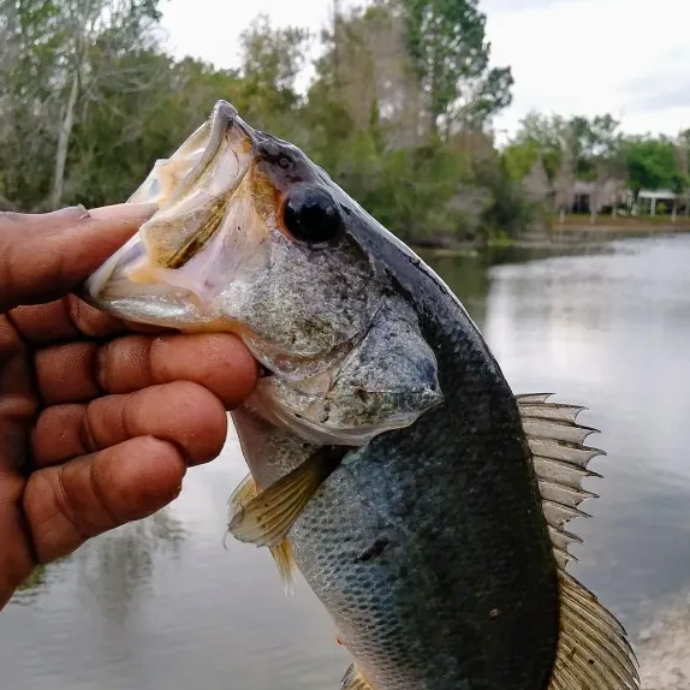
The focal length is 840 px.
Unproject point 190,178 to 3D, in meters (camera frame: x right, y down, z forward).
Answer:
(-0.31, -0.33, 1.66)

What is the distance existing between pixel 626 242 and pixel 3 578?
186 feet

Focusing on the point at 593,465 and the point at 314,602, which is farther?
the point at 593,465

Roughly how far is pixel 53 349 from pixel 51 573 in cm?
373

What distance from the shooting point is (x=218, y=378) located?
1.62 meters

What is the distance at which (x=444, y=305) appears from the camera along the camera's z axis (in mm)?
1829

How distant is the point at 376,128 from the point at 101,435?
3571cm

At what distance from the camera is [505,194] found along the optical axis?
46.2 meters

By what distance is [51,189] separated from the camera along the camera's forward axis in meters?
21.1

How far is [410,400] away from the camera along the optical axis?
1.73 m

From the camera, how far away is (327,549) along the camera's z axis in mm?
1853

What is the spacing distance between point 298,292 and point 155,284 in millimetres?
276

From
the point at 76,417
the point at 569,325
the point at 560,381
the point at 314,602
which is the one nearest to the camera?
the point at 76,417

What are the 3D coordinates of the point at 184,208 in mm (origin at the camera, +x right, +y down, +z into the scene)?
(-305, -259, 1599)

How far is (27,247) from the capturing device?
1.69 metres

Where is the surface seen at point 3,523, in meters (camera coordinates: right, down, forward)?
(-0.80, 0.42, 1.97)

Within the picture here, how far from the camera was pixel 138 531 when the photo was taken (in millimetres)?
5911

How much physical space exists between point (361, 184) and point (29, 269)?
30.3 m

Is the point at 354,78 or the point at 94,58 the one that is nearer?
the point at 94,58

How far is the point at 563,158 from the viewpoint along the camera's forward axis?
79.8 metres

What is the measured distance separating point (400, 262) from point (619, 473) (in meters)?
6.34

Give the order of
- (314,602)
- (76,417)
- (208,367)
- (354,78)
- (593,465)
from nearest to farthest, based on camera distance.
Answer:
(208,367) → (76,417) → (314,602) → (593,465) → (354,78)
